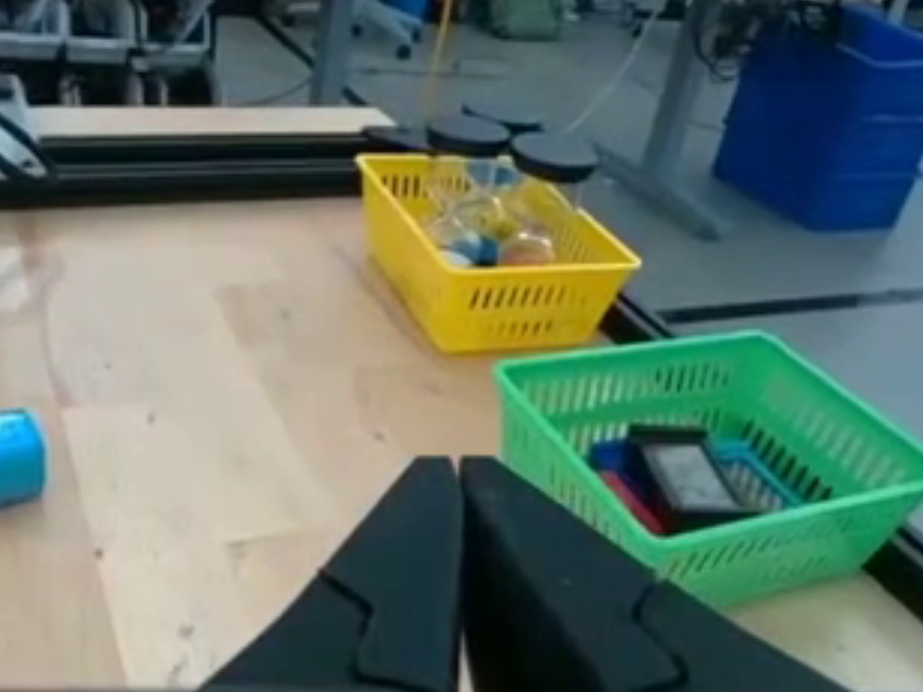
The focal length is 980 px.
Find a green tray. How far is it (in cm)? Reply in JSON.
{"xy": [729, 384], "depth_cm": 45.1}
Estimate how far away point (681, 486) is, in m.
0.38
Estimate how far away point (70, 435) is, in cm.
41.3
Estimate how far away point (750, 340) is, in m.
0.45
